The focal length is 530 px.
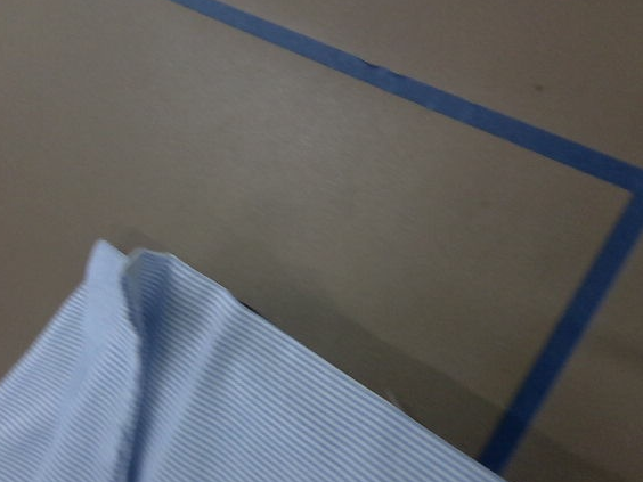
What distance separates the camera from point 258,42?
27.6 centimetres

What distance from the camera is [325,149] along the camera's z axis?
252 millimetres

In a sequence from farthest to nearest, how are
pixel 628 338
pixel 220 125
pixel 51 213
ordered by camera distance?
pixel 51 213
pixel 220 125
pixel 628 338

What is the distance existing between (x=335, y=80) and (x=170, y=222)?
110mm

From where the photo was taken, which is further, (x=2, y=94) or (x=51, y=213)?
(x=2, y=94)

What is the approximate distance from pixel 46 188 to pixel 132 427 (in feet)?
0.48

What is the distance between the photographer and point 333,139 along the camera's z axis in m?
0.25

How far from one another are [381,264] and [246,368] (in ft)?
0.24

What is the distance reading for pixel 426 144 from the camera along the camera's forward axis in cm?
23.7

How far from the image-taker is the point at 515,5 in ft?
0.77

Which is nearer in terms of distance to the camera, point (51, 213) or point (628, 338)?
point (628, 338)

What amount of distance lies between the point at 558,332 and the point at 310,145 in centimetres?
13.6

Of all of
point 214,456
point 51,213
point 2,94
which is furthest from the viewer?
point 2,94

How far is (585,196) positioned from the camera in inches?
8.33

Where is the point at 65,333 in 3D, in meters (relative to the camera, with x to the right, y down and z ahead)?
(-0.134, 0.049, 0.276)

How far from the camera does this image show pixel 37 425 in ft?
0.89

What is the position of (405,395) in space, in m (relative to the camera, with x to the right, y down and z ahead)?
(0.035, 0.064, 0.219)

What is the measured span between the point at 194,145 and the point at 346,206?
91 mm

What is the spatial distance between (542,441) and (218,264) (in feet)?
0.52

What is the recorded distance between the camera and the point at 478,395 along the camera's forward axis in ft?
0.69

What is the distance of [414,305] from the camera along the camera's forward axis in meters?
0.23

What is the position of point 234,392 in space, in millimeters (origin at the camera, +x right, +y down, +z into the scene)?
(-37, 65, 226)

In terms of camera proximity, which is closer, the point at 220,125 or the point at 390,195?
the point at 390,195
